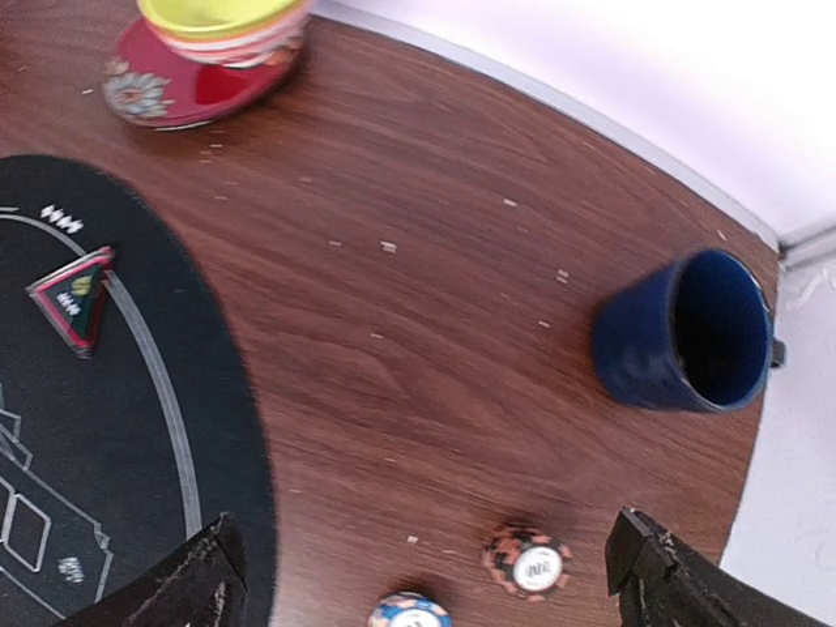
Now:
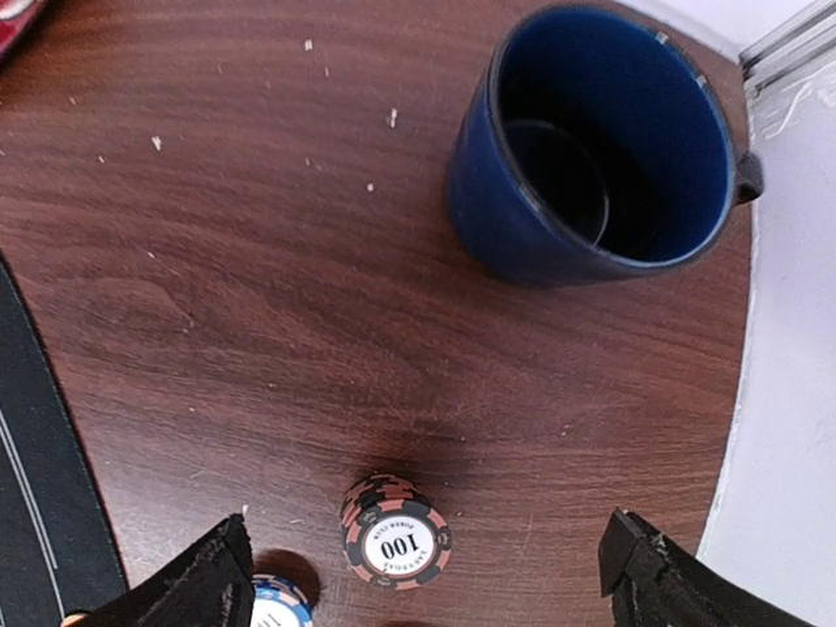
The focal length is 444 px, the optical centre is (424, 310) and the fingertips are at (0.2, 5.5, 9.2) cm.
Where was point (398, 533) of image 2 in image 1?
[539, 559]
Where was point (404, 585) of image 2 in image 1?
[533, 598]
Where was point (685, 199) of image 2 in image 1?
[737, 368]
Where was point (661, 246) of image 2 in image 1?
[723, 395]
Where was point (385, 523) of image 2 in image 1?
[533, 551]
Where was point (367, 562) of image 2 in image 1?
[515, 579]
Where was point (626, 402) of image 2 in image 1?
[673, 492]
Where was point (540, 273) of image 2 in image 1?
[647, 399]
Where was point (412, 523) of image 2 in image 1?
[549, 552]
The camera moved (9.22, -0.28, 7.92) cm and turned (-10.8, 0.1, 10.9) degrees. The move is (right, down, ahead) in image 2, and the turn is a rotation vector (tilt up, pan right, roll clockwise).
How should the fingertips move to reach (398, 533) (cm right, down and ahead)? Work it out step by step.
Same point in image 1: (539, 559)
Lens distortion: too large to triangulate
Estimated depth ~ 14.9 cm
Right of the camera ~ -0.9 cm
Down from the camera ~ 8.2 cm
From the fingertips = (right, down, depth) - fingertips = (-0.9, 8.2, 14.9) - (0.2, 5.5, 9.2) = (-1.1, 2.7, 5.7) cm
If I closed now, would that point be between the fingertips? no
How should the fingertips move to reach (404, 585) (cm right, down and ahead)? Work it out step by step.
Same point in image 1: (533, 598)
Lens distortion: too large to triangulate
Estimated depth ~ 14.8 cm
Right of the camera ~ -0.8 cm
Down from the camera ~ 10.6 cm
From the fingertips = (right, down, depth) - fingertips = (-0.8, 10.6, 14.8) - (0.2, 5.5, 9.2) = (-1.0, 5.1, 5.6) cm
If I closed now, would that point be between the fingertips? no
